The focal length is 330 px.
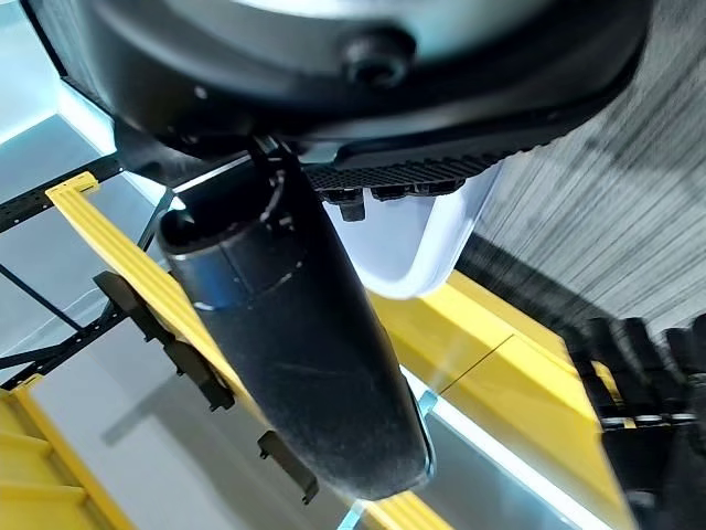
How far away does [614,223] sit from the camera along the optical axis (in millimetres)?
565

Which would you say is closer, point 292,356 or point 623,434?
point 292,356

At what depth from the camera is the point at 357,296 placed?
65mm

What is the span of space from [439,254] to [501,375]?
24.25 inches

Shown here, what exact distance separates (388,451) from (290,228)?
52 mm

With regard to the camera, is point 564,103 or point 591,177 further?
point 591,177

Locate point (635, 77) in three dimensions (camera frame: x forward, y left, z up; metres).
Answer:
(0.425, -0.372, 0.256)

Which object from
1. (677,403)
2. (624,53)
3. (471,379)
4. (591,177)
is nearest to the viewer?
(624,53)

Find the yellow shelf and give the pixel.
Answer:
(487, 370)

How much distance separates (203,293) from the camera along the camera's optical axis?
54 mm

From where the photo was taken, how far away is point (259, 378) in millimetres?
61

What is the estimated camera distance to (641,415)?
0.243m

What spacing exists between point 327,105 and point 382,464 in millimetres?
71

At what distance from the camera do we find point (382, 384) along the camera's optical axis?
0.222 feet

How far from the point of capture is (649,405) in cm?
24.4

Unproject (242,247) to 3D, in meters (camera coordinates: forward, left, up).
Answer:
(0.051, 0.017, 0.004)

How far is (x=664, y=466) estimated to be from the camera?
0.720ft

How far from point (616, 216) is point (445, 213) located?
1.749 feet
